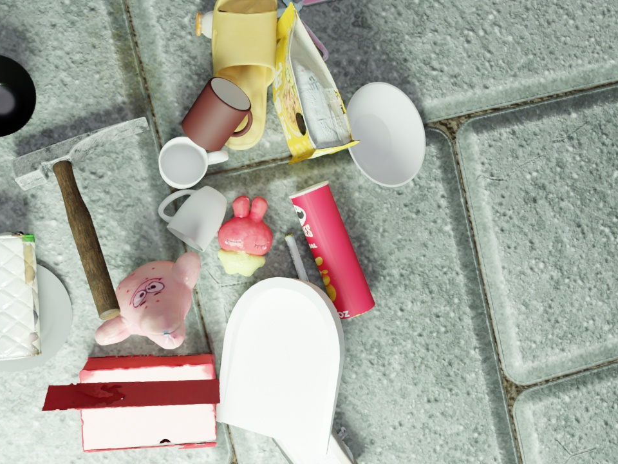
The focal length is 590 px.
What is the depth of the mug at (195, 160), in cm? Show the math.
Opposite edges: (158, 158), (228, 158)
Actual span across the line of sight ≈ 11.0 cm
Apparent span = 228 - 158 = 70 px
Depth = focal length * actual span / apparent span = 590 * 11.0 / 70 = 92.7 cm
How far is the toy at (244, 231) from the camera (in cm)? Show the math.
Opposite edges: (245, 195), (245, 276)
Actual span across the line of sight ≈ 13.3 cm
Apparent span = 276 - 195 = 81 px
Depth = focal length * actual span / apparent span = 590 * 13.3 / 81 = 96.9 cm
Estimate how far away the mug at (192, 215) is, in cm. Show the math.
Opposite edges: (164, 199), (216, 236)
Actual span across the line of sight ≈ 10.3 cm
Apparent span = sqrt((216 - 164)^2 + (236 - 199)^2) = 64 px
Depth = focal length * actual span / apparent span = 590 * 10.3 / 64 = 95.0 cm
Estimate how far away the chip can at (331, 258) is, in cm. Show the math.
Opposite edges: (308, 187), (357, 315)
Actual span across the line of sight ≈ 22.7 cm
Apparent span = sqrt((357 - 308)^2 + (315 - 187)^2) = 137 px
Depth = focal length * actual span / apparent span = 590 * 22.7 / 137 = 97.8 cm
